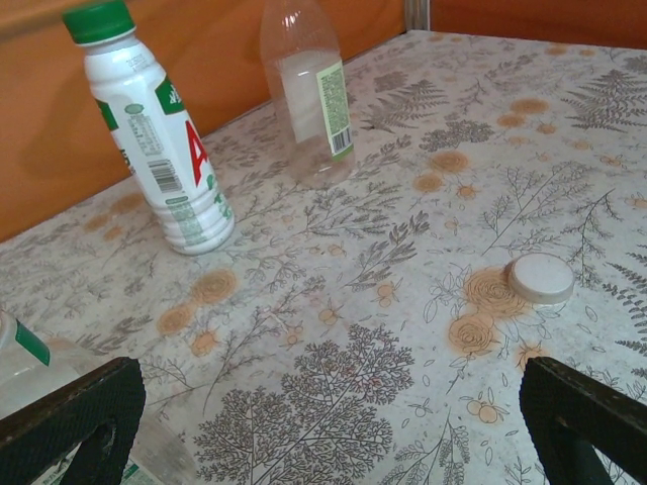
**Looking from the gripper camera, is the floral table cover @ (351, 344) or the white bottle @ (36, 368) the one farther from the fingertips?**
The floral table cover

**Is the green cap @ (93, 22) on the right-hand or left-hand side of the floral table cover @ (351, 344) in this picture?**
Left

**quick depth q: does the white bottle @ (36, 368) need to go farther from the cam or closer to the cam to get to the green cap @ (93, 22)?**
Farther

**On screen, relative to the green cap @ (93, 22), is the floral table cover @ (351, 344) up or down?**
Down

